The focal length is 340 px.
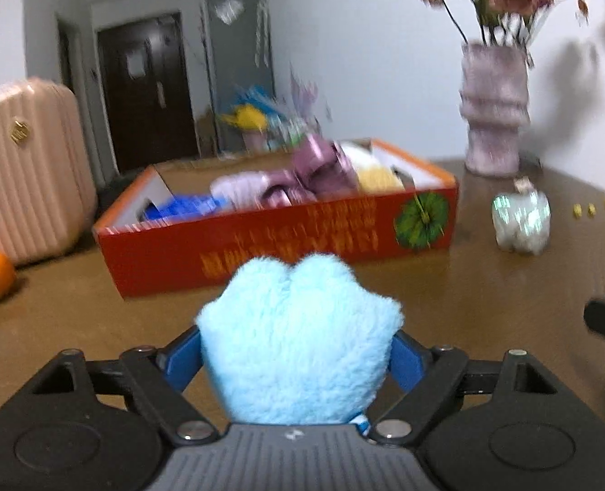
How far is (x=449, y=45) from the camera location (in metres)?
0.806

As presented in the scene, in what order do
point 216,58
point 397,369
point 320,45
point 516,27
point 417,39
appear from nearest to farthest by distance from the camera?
1. point 397,369
2. point 516,27
3. point 417,39
4. point 320,45
5. point 216,58

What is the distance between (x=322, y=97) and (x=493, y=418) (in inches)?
77.37

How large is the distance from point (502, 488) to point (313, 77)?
2.117 metres

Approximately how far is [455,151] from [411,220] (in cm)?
78.5

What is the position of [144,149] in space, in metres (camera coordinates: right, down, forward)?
(-2.155, -1.323, 4.170)

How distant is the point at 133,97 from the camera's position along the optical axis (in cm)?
379.9

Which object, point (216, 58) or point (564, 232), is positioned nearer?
point (564, 232)

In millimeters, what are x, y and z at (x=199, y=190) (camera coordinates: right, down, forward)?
(-147, -79, 468)

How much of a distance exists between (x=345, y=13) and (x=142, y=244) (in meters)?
1.536

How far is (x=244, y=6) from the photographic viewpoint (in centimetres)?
234.1

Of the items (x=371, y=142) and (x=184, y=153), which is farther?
(x=184, y=153)

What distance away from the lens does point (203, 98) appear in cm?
414.6

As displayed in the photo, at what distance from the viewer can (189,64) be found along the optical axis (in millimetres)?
3874

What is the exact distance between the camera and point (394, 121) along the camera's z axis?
3.974 feet

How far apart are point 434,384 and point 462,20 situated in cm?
99.0

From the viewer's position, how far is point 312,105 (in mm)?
1993

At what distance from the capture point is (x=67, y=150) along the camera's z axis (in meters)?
0.350

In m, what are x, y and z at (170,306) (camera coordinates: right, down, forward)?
(-0.112, 0.052, 0.270)

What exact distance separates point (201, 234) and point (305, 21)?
200.3cm

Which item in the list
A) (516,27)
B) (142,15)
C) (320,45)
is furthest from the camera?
(142,15)

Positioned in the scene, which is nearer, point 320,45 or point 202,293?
point 202,293

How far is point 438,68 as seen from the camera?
2.922 ft
